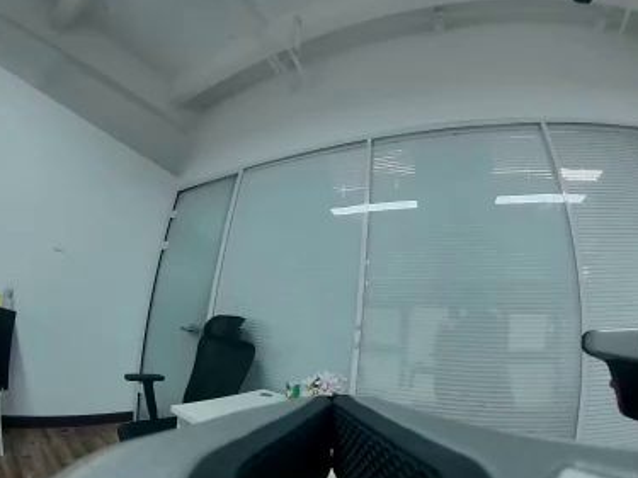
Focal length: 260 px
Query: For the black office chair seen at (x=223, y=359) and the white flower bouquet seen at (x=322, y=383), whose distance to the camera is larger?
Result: black office chair
